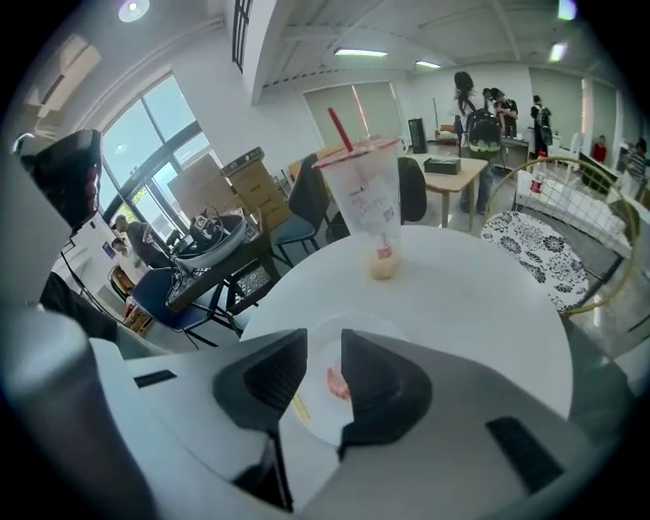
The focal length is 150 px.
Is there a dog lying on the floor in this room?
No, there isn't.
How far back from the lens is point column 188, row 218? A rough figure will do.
1721 mm.
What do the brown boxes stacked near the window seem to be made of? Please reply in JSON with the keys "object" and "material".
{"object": "brown boxes", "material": "cardboard"}
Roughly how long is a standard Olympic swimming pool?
50 metres
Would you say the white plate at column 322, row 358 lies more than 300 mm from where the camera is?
No.
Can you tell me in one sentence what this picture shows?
A wide-angle view past a dark two-jawed gripper shows a round white table with a drink cup on it, in a bright room with chairs, boxes and people in the background.
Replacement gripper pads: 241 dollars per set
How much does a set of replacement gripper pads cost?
241 dollars
